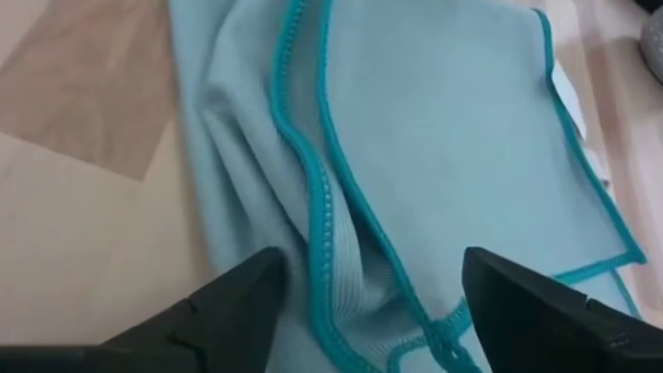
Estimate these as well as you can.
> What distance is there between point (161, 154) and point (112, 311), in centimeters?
4.7 centimeters.
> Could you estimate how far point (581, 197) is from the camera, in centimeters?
23.4 centimeters.
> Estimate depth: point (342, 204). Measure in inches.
5.2 inches.
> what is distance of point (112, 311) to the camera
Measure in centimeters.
10.3 centimeters.
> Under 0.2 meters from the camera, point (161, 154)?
Yep.
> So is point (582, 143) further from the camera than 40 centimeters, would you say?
Nope.
